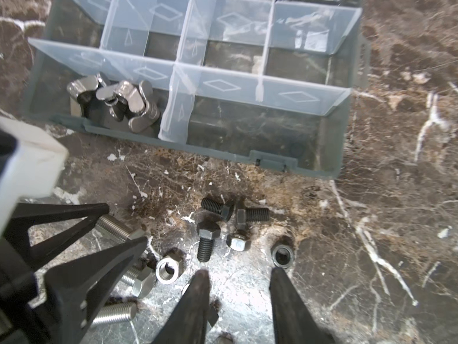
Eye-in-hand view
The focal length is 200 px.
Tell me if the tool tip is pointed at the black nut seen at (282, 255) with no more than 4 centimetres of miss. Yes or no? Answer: No
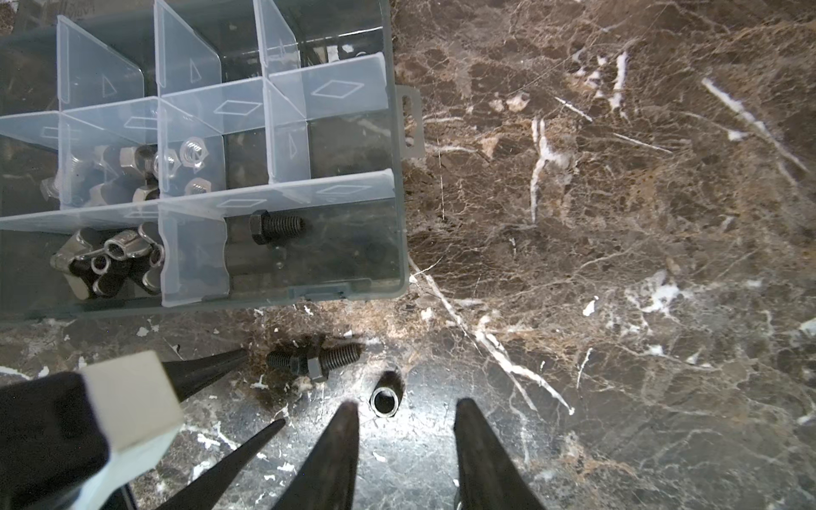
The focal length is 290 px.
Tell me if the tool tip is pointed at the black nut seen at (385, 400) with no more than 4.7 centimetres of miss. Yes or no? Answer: No
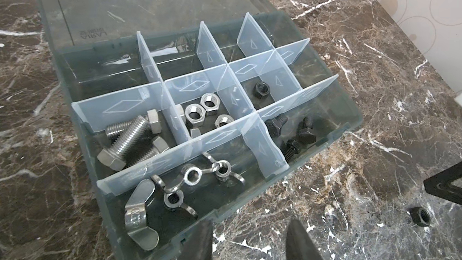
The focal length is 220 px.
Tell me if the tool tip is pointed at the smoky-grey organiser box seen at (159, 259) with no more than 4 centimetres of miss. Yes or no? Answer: No
